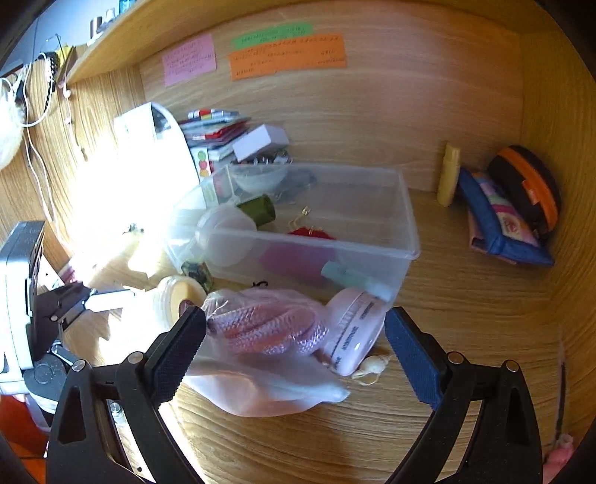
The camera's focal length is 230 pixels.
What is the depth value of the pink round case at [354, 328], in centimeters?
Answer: Somewhere near 12.7 centimeters.
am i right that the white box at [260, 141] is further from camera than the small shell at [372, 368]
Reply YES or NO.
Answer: YES
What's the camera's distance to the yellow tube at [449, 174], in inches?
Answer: It's 11.0 inches away.
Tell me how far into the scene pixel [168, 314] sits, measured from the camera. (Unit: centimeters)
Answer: 14.7 centimeters or so.
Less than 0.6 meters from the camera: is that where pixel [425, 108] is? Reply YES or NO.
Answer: YES
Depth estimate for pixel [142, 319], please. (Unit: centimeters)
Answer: 15.1 centimeters.
